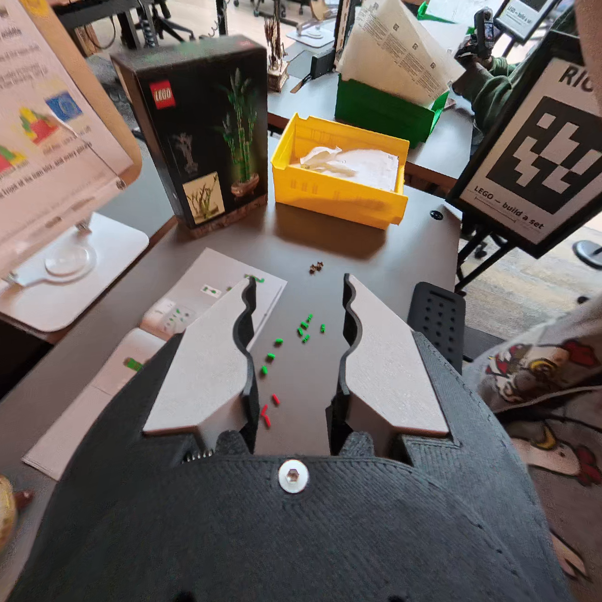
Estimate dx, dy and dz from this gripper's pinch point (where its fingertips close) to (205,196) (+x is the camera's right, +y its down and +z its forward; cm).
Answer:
(-16.9, -17.2, 29.8)

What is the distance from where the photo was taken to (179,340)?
0.090 m

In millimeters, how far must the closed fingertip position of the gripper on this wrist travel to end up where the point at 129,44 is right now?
2724

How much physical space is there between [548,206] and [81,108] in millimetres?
794

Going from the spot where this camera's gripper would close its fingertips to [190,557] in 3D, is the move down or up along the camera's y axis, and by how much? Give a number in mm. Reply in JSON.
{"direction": "down", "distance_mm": 56}

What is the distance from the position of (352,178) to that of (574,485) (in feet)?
1.804

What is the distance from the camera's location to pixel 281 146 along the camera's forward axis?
0.535m

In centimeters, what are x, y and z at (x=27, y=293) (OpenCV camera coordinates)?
(-43.8, -1.2, 40.4)

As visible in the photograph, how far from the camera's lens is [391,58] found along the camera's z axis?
23.69 inches

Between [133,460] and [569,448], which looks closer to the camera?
[133,460]

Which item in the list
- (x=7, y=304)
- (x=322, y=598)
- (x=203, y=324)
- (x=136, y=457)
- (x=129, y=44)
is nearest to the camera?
(x=322, y=598)

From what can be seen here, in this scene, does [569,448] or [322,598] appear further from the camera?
[569,448]

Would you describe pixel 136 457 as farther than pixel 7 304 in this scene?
No

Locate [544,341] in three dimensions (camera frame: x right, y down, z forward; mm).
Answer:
(294, 49, 305)

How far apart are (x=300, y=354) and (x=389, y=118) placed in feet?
2.323

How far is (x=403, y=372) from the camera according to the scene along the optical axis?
77mm

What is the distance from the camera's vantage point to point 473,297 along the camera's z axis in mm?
1433

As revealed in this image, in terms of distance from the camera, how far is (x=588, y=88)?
391mm

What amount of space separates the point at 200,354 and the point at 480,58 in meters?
1.294

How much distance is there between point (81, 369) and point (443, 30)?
96.6cm

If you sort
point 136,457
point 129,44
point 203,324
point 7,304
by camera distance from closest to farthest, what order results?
1. point 136,457
2. point 203,324
3. point 7,304
4. point 129,44

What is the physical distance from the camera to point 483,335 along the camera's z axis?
0.593 meters

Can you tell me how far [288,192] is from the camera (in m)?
0.550

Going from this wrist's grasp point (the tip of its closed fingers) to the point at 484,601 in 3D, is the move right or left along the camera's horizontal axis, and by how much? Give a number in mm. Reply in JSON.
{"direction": "right", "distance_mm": 27}

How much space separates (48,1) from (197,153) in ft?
5.102

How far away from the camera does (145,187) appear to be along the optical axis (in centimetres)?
55.6

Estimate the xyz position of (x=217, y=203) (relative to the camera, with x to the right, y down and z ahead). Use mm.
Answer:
(-158, -184, 477)
